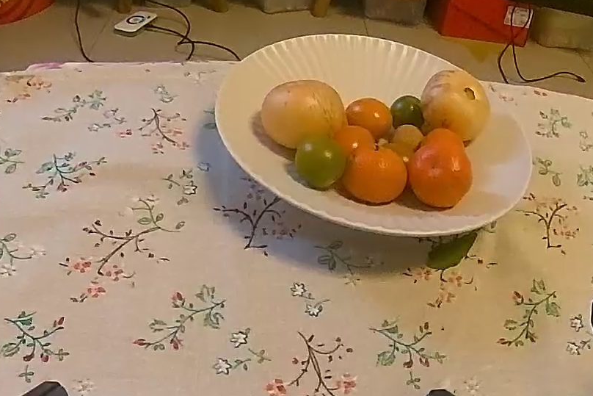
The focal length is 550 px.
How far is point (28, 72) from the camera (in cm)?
42.1
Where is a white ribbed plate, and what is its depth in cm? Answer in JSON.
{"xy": [382, 68], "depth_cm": 39.3}
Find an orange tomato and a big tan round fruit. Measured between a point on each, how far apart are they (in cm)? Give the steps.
Orange tomato: at (373, 178), depth ≈ 30.1 cm
Big tan round fruit: at (300, 112), depth ≈ 30.9 cm
Offset in the image plane ≈ 5.7 cm
Depth offset = 30.9 - 30.1 = 0.8 cm
Total distance = sqrt(offset in the image plane^2 + depth offset^2) = sqrt(5.7^2 + 0.8^2) = 5.8 cm
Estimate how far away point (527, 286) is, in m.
0.300
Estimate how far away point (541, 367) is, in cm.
26.8
